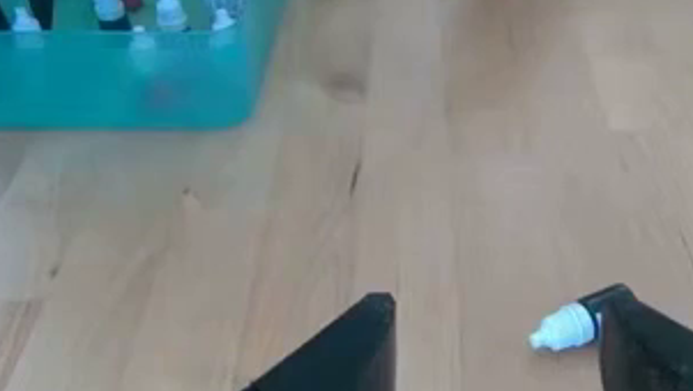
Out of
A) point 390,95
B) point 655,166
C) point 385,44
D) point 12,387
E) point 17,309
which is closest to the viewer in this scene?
point 12,387

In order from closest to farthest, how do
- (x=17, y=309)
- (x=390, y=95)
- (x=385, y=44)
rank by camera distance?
(x=17, y=309), (x=390, y=95), (x=385, y=44)

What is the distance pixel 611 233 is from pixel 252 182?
0.616 feet

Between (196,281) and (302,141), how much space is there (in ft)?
0.366

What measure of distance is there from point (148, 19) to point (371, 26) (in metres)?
0.155

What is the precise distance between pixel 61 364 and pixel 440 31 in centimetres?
31.8

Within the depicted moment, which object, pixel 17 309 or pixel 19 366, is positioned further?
pixel 17 309

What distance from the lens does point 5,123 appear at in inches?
17.81

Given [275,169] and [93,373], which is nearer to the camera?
[93,373]

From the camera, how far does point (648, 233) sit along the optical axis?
1.168ft

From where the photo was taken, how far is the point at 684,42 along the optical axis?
482mm

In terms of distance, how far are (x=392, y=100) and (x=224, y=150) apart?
104 millimetres

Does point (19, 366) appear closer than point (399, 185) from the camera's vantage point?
Yes

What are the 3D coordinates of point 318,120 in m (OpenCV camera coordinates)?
(-0.015, -0.044, 0.444)

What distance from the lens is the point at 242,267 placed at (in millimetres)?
360

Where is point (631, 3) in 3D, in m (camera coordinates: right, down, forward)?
(0.207, -0.139, 0.525)

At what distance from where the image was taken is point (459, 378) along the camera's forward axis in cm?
30.5

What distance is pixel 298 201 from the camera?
392mm

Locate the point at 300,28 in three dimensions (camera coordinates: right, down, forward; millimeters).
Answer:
(-30, -114, 522)

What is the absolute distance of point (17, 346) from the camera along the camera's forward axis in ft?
1.106

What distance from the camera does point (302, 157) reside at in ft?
1.375

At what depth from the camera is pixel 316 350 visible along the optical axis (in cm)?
8.6

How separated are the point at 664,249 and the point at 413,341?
0.435ft
